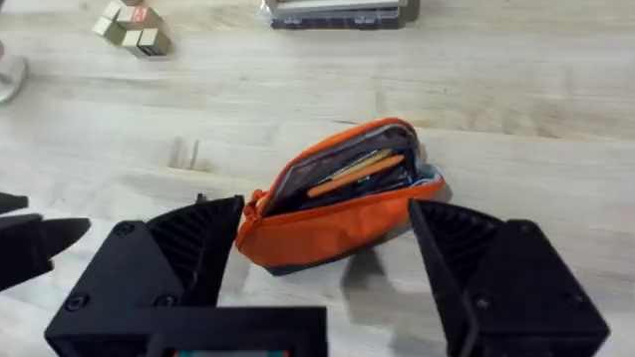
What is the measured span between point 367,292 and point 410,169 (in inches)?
5.68

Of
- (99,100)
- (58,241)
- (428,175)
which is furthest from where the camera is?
(99,100)

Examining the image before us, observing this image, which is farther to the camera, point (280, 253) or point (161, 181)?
point (161, 181)

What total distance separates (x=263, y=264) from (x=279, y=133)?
0.582 ft

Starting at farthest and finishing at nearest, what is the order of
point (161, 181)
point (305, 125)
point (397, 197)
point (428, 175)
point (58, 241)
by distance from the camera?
point (161, 181) → point (305, 125) → point (428, 175) → point (397, 197) → point (58, 241)

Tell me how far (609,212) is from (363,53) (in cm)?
33.1

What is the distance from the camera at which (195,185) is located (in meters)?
0.51

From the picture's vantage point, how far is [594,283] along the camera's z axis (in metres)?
0.34

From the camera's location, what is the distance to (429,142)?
427 mm

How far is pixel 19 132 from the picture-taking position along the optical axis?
64.6cm

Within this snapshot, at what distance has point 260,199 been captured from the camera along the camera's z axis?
36.7 cm

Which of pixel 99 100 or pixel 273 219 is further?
pixel 99 100

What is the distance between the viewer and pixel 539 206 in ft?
1.23

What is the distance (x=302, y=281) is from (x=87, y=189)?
1.237 ft

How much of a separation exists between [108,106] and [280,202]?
0.41 meters

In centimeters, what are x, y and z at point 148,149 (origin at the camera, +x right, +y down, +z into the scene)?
(-25.5, -4.4, 55.1)

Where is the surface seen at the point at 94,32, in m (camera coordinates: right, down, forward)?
(-0.378, -0.248, 0.618)

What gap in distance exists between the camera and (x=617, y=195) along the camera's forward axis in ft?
1.17

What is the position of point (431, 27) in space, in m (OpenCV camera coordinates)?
(0.147, -0.196, 0.467)

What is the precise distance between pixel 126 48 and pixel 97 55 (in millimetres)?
96

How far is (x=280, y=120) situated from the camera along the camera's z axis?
19.56 inches

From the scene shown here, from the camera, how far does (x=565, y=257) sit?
357 millimetres

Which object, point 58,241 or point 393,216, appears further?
point 393,216
